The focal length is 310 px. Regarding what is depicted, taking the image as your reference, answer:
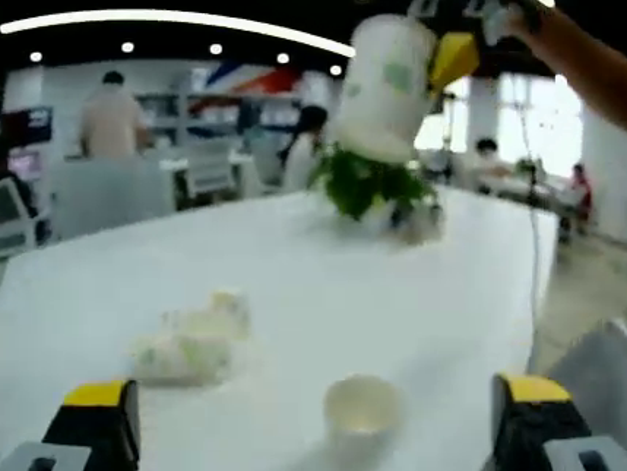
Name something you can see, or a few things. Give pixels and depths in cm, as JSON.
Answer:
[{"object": "cup", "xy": [388, 87], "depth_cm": 16.6}, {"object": "plant", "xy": [370, 182], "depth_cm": 86.4}]

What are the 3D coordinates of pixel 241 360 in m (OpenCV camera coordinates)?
(-0.104, 0.181, 0.418)

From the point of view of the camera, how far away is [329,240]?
3.007 feet

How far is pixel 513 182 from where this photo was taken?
2951 millimetres

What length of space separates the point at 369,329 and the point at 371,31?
0.446 meters

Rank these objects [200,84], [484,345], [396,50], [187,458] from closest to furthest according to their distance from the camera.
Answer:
[396,50] < [187,458] < [484,345] < [200,84]

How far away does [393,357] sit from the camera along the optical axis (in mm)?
433

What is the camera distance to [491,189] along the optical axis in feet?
10.231

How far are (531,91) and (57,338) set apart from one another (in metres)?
6.240

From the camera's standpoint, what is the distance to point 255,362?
1.368 feet

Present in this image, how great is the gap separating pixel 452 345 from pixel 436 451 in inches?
8.44

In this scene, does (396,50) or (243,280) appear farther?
(243,280)

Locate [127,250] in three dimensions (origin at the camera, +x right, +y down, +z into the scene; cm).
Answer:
(-53.7, 4.0, 78.7)

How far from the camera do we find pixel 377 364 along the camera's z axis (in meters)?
0.420

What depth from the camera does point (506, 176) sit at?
3.400m

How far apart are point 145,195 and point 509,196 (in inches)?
136.92

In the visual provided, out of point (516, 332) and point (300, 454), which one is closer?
point (300, 454)

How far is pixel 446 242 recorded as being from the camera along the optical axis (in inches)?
37.07
